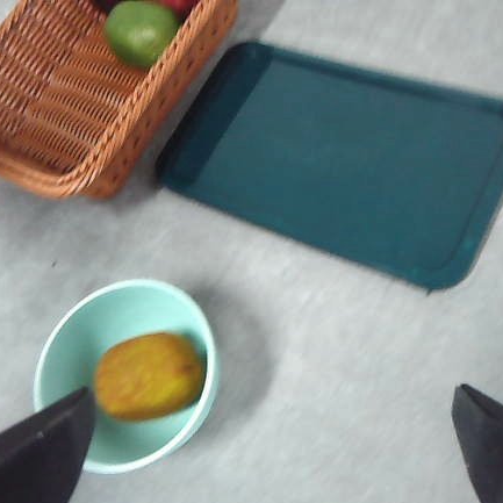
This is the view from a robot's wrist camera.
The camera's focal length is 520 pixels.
Prompt: Robot, how far up or down in your own frame do you need to shift to line up with the dark rectangular tray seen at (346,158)? Reply in plain English.
Response: Move 0.4 inches up.

Prompt: Along the approach axis only, how far from the fingertips to the dark rectangular tray? Reply in plain English.
Response: Approx. 12.3 inches.

Prompt: distance camera the bowl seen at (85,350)
Reply in plain English.
Response: That's 14.5 inches.

Prompt: To center the gripper on the dark rectangular tray, go left or right? Reply in plain English.
Response: The answer is right.

